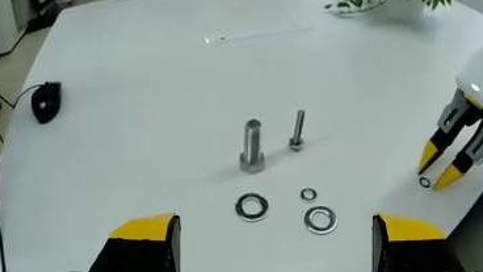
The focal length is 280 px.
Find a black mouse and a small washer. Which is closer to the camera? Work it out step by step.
Black mouse: at (46, 100), depth ≈ 35.9 cm
Small washer: at (244, 199), depth ≈ 29.7 cm
Compare the depths: 29.7 < 35.9
Closer to the camera: small washer
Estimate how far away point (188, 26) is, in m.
0.70
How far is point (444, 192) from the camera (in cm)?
30.8
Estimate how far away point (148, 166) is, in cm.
32.2
